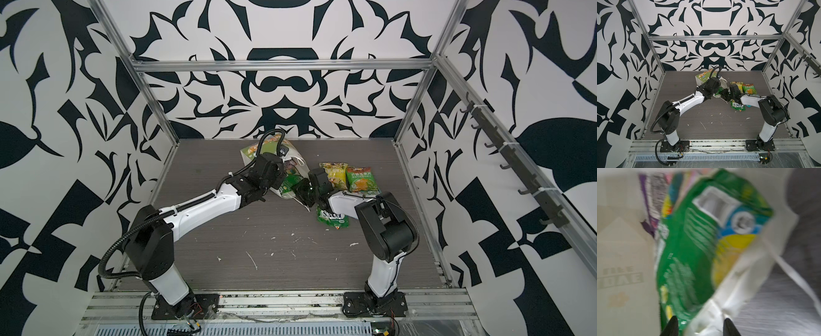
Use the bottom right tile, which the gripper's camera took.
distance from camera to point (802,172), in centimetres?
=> 8.1 centimetres
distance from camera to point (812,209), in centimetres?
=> 8.2 centimetres
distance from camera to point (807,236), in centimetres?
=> 8.6 centimetres
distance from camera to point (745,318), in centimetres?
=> 14.0 centimetres
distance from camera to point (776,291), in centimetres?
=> 10.9 centimetres
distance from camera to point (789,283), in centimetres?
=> 10.0 centimetres
